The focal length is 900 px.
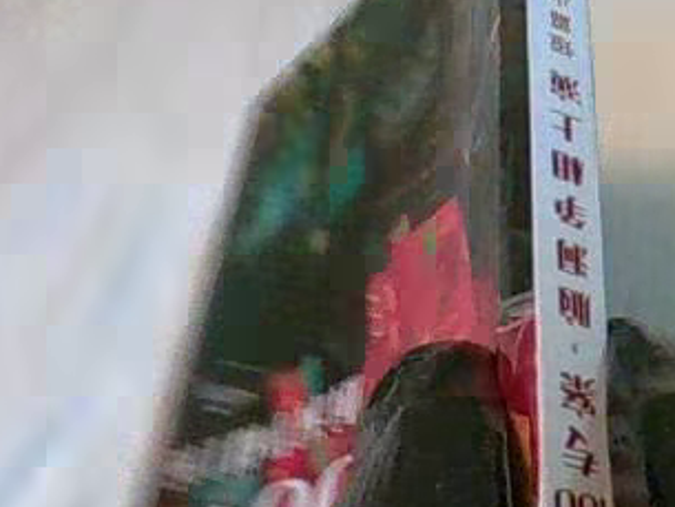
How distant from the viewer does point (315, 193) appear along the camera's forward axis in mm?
205

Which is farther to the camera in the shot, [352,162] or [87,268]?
[87,268]

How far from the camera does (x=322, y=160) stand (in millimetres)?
207

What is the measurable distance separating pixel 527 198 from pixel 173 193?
23.5 cm

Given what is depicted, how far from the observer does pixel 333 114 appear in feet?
0.684

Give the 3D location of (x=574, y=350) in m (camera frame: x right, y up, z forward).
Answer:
(0.022, -0.009, 0.083)

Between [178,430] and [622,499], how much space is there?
0.154m

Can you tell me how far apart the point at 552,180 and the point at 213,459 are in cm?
12.7

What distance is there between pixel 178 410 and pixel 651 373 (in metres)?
0.157

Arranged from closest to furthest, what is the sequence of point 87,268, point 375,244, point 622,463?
point 622,463
point 375,244
point 87,268

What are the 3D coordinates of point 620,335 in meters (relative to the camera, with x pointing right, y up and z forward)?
(0.027, -0.008, 0.086)

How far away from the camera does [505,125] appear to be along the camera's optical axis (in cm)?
10.0

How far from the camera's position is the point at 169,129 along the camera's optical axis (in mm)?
354

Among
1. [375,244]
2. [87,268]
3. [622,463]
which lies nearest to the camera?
[622,463]

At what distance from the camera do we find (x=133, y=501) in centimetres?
20.5

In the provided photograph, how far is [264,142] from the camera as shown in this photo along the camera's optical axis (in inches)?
9.14

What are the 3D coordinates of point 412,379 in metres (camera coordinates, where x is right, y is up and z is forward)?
(0.007, -0.012, 0.082)

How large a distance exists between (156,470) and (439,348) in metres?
0.135

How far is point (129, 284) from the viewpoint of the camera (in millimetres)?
281

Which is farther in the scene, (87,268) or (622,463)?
(87,268)

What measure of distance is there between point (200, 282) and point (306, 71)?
75mm

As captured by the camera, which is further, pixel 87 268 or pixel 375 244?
pixel 87 268

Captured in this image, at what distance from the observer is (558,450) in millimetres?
77
